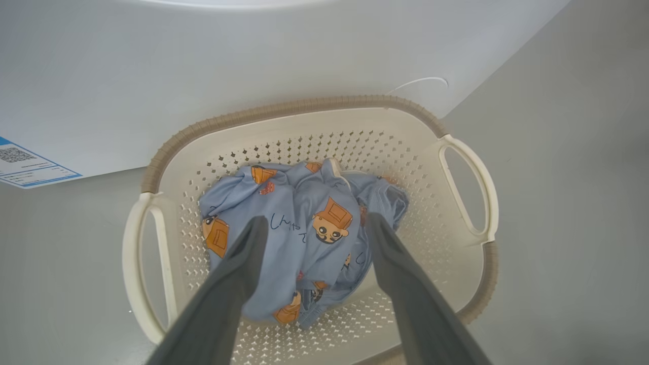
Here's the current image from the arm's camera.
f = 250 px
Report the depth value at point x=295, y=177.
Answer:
294 millimetres
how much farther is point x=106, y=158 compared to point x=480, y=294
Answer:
39 millimetres
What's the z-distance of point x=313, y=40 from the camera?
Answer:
182 millimetres
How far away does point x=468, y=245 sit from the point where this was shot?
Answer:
238 millimetres
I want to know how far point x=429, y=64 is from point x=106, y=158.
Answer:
337 millimetres
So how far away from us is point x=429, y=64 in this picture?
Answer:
249 millimetres
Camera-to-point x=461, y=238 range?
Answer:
246 millimetres
